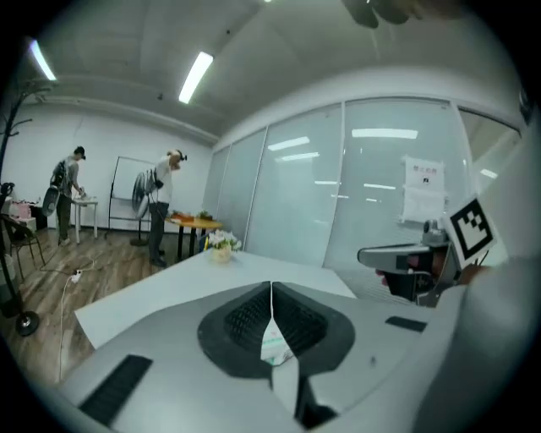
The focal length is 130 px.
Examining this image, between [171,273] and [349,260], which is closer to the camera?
[171,273]

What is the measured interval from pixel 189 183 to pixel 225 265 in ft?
11.234

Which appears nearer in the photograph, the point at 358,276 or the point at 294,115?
the point at 358,276

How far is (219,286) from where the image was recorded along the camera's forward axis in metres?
0.535

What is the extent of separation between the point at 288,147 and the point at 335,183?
2.547 ft

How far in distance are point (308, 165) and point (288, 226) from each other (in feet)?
2.265

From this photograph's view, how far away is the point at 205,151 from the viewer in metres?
3.390

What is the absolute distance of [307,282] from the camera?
29.00 inches

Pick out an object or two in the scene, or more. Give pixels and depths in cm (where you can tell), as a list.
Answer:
- small flower pot (221, 244): 77.4 cm
- pack (275, 342)

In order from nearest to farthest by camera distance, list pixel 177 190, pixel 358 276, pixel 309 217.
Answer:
pixel 358 276 → pixel 309 217 → pixel 177 190

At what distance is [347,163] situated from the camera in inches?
38.97

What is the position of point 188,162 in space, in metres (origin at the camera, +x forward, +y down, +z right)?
(3.084, -1.558, -2.326)

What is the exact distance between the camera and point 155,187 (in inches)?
61.55

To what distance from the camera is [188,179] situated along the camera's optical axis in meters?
3.178

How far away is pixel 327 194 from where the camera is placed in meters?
1.108

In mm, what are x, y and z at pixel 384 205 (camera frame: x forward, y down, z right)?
(784, -91, 865)

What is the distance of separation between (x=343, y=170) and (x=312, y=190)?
351mm

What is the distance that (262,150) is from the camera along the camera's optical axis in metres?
1.783
